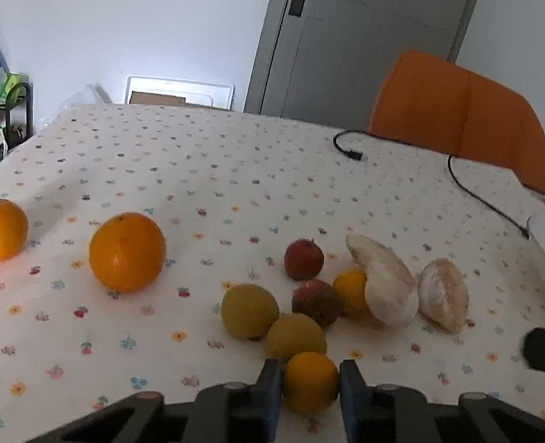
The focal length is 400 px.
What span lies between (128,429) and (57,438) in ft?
0.054

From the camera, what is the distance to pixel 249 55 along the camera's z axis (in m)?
1.599

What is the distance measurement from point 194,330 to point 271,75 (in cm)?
159.4

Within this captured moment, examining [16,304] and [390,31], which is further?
[390,31]

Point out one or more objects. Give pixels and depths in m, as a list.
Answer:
- worktop (210, 174): 0.342 m
- small orange fruit (310, 382): 0.136 m

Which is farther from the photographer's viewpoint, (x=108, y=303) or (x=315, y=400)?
(x=108, y=303)

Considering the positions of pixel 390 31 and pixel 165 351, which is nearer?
pixel 165 351

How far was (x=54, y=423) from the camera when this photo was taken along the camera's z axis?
0.127 meters

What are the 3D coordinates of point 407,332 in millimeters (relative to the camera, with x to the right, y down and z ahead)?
(77, 63, 213)

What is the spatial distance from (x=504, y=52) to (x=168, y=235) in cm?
159.1

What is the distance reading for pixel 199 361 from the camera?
17.2 cm

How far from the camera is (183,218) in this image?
274mm

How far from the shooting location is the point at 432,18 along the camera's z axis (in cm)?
153.8

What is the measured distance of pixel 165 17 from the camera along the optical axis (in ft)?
4.840

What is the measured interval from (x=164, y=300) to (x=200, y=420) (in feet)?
0.420

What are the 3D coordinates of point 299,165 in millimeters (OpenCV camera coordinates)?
(27, -57, 403)

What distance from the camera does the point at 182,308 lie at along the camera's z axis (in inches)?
7.85

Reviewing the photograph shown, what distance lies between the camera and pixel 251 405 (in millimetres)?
99
